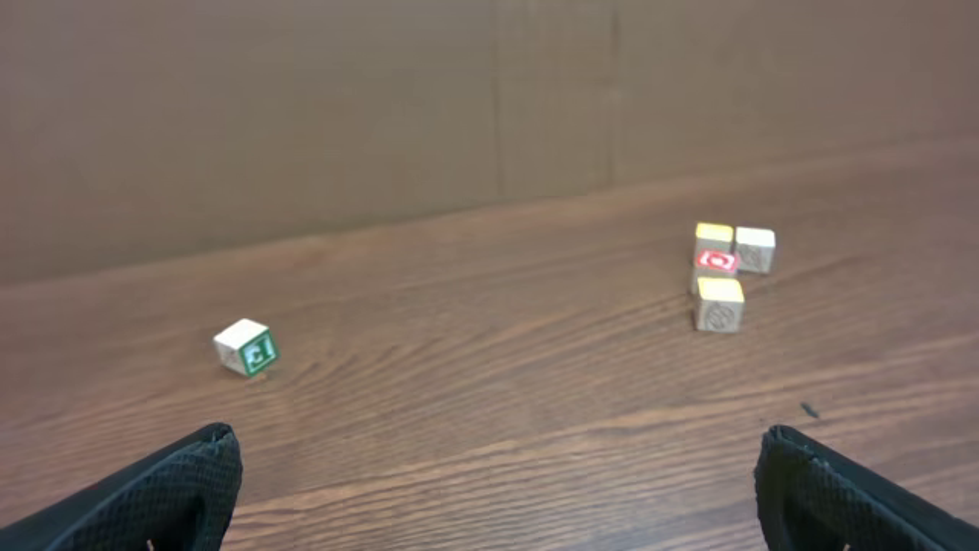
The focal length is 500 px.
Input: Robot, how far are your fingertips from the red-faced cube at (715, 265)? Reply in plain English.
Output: My estimate: 0.364 m.
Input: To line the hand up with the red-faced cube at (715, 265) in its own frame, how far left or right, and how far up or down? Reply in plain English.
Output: To line the gripper up with the red-faced cube at (715, 265) in its own frame, it should move 0.184 m to the right and 0.098 m down.
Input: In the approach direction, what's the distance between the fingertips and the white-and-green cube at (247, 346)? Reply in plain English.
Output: About 0.235 m, forward only.
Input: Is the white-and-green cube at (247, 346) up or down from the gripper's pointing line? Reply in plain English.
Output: It's down.
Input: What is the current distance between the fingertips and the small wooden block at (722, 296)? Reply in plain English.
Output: That's about 0.324 m.
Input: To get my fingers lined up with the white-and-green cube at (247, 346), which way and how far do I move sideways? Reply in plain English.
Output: That's 0.181 m to the left.
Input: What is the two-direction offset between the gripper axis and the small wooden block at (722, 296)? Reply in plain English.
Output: It's 0.172 m to the right and 0.103 m down in the gripper's frame.
